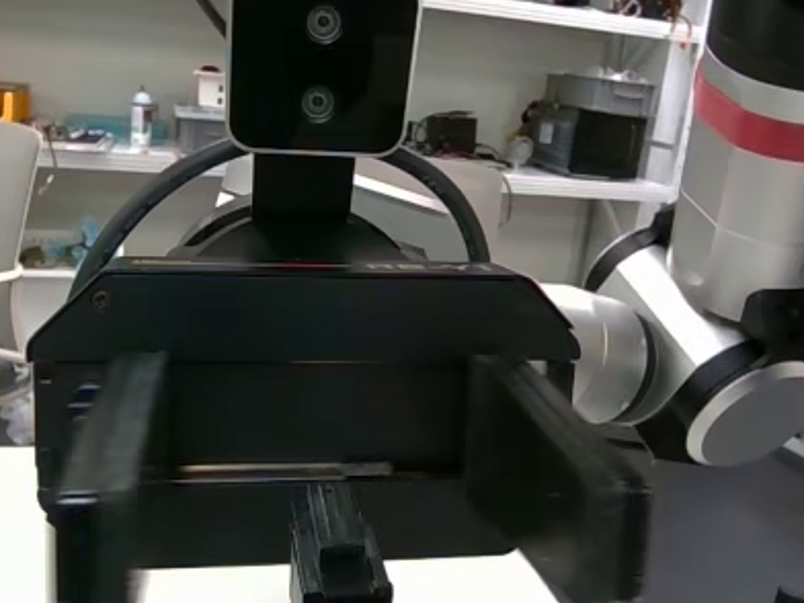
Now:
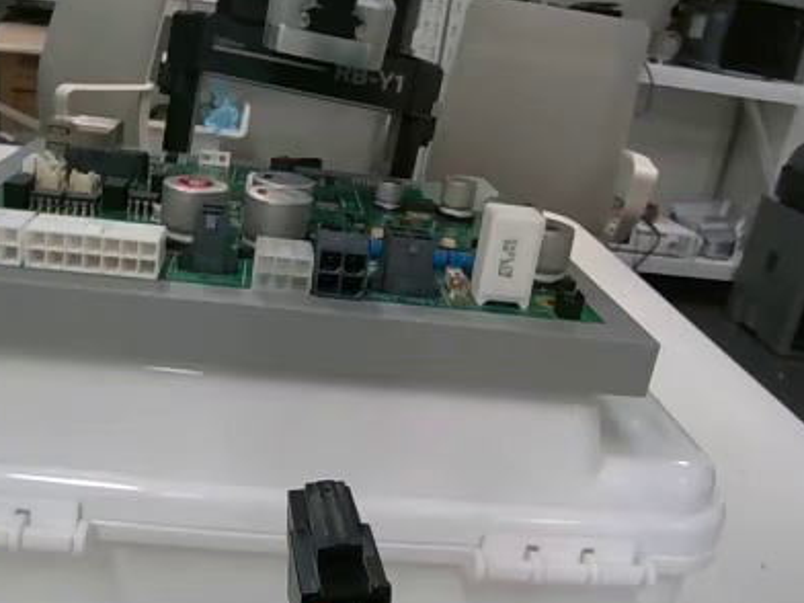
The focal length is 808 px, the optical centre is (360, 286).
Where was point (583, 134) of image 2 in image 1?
hidden
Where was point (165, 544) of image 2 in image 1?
out of view
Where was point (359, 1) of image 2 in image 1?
out of view
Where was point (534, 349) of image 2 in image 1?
out of view
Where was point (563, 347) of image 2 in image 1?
out of view
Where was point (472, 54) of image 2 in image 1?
hidden
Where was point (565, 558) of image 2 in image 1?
out of view
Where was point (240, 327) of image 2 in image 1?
out of view
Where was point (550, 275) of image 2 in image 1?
out of view
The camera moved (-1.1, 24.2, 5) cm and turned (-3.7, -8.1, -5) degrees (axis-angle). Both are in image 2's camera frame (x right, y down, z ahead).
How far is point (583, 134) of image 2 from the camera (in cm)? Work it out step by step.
Same point in image 1: hidden, so can't triangulate
Depth by eye ≈ 201.9 cm
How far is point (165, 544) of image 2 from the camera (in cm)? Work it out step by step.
Same point in image 1: out of view, so can't triangulate
Depth by eye ≈ 20.5 cm
